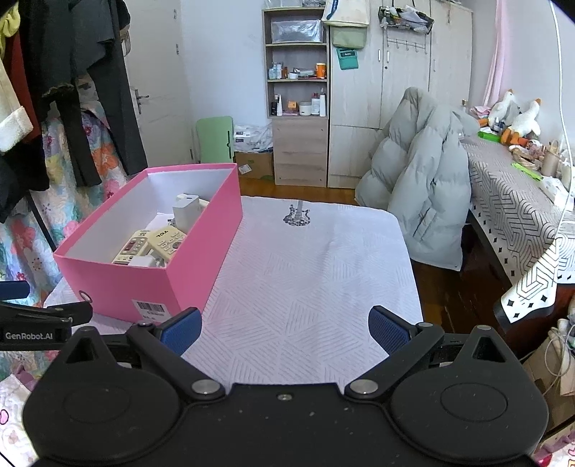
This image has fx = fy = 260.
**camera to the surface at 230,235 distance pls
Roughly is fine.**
around 45 cm

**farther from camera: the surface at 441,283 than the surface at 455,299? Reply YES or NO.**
YES

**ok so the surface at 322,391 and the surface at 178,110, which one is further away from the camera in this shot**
the surface at 178,110

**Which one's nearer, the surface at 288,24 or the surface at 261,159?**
the surface at 288,24

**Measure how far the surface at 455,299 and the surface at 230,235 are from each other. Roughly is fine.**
around 104 cm

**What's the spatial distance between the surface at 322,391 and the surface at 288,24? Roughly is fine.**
around 221 cm

